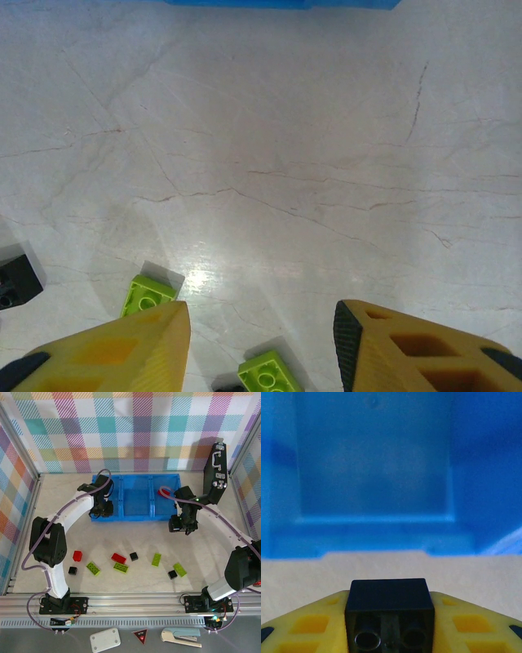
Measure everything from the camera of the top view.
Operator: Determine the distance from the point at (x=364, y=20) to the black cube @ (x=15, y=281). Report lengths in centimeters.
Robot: approx. 28.7 cm
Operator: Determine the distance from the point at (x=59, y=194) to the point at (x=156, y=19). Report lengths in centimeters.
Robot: approx. 13.5 cm
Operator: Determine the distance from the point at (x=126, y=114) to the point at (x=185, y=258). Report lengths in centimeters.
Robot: approx. 10.4 cm
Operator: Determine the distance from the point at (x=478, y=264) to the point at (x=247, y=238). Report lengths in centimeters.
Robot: approx. 15.3 cm
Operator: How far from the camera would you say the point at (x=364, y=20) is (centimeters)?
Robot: approx. 17.9 cm
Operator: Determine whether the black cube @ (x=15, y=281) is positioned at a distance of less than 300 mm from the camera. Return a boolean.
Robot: true
